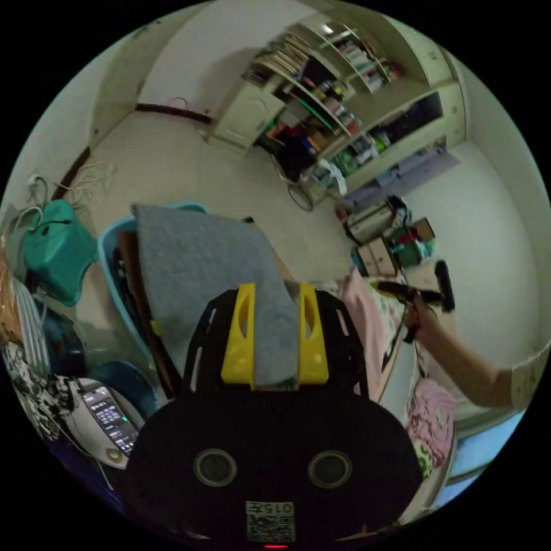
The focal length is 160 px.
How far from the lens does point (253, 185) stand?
1.57 metres

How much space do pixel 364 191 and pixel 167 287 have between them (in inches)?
147.10

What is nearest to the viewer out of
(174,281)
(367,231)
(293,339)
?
(174,281)

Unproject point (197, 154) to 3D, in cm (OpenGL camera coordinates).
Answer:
(-82.3, 131.6, -123.9)

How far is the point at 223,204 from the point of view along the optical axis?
4.045ft

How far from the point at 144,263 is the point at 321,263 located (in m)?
1.74

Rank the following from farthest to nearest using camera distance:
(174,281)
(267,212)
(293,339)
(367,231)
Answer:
(367,231), (267,212), (293,339), (174,281)

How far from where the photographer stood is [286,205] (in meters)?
1.81

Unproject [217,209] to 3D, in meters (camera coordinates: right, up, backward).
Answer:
(-0.479, 0.580, -1.177)

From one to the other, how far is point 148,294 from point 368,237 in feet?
10.52

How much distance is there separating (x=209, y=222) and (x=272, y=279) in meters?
0.23

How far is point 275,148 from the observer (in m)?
1.98

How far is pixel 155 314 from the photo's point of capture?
0.886 ft

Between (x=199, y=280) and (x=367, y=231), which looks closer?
(x=199, y=280)

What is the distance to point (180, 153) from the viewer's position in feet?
3.63

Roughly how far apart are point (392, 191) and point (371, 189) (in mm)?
453

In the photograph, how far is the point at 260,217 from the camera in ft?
4.75

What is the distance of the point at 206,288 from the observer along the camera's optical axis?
334 mm

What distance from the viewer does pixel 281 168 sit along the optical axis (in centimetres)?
202.6

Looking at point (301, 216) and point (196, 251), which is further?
point (301, 216)

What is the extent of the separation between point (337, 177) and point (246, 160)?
1140 millimetres

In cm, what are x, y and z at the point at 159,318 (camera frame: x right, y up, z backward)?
(-23.9, -7.5, -27.3)
